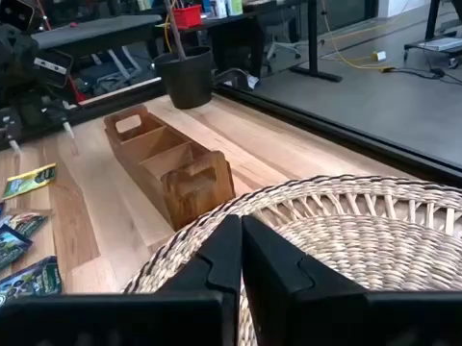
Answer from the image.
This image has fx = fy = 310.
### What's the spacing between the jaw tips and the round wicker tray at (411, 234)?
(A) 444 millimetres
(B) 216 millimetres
(B)

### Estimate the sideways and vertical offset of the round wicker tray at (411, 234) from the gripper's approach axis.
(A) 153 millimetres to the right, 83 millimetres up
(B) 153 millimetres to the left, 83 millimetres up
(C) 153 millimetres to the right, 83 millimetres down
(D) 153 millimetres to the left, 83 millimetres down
(C)

